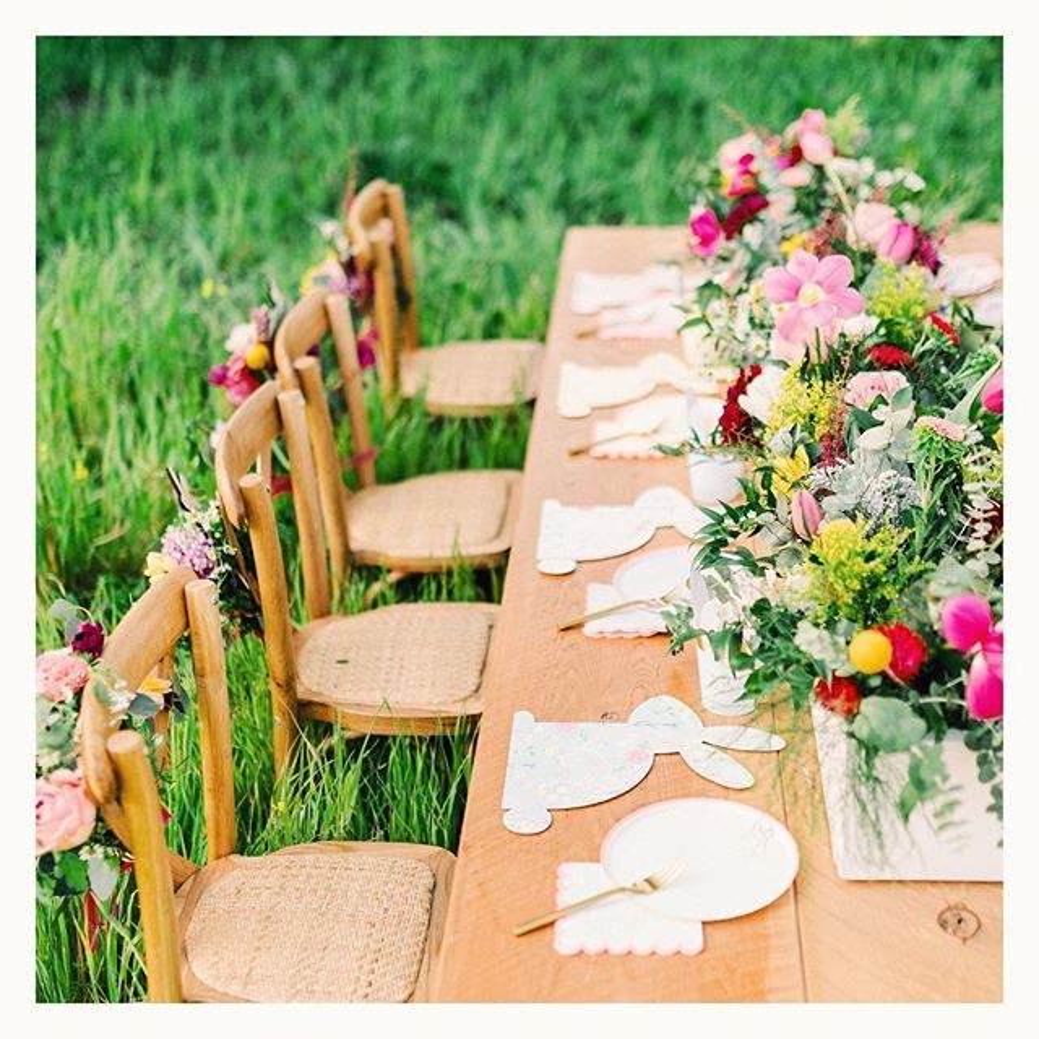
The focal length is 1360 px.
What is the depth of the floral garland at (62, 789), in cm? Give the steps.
Endpoints: (58, 601), (102, 905)
Real size ≈ 32.6 cm
Size in the image = √((102 - 58)² + (905 - 601)²) = 307 px
Distance from the camera = focal length · real size / size in the image = 1360 · 32.6 / 307 = 144.4 cm
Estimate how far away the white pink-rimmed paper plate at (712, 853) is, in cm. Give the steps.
Endpoints: (600, 859), (800, 859)
Real size ≈ 21.4 cm
Size in the image = 800 - 600 = 200 px
Distance from the camera = focal length · real size / size in the image = 1360 · 21.4 / 200 = 145.5 cm
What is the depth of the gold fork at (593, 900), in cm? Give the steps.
Endpoints: (514, 929), (672, 877)
Real size ≈ 17.0 cm
Size in the image = √((672 - 514)² + (929 - 877)²) = 166 px
Distance from the camera = focal length · real size / size in the image = 1360 · 17.0 / 166 = 139.3 cm
